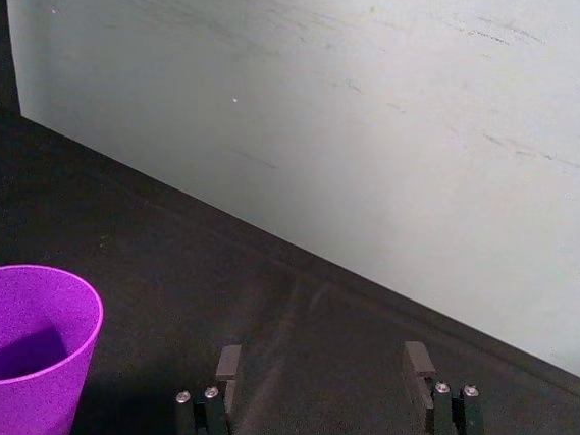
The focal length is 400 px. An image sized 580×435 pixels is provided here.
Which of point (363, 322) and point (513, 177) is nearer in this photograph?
point (363, 322)

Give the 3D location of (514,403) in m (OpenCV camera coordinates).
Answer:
(0.189, 0.158, 0.337)

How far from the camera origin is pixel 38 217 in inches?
13.97

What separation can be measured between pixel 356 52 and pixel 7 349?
57.9cm

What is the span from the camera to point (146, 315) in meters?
0.300

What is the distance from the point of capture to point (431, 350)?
35.8 cm

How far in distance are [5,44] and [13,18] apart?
0.127 metres

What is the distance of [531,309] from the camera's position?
2.262 ft

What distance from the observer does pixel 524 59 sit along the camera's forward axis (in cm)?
54.9

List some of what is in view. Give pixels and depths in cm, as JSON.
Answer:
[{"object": "cup", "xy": [25, 358], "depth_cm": 21.5}]

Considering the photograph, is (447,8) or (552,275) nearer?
(447,8)

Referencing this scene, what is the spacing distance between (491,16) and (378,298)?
1.417 feet

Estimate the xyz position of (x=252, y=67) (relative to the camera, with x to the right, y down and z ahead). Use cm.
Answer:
(-6.4, -25.6, 67.9)

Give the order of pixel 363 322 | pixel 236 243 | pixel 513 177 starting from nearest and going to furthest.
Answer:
pixel 363 322, pixel 236 243, pixel 513 177

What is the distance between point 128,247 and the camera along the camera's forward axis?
359 millimetres

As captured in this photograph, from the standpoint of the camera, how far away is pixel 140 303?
30.9cm

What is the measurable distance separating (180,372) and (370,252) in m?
0.524

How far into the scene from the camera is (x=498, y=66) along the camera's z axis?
0.563 m
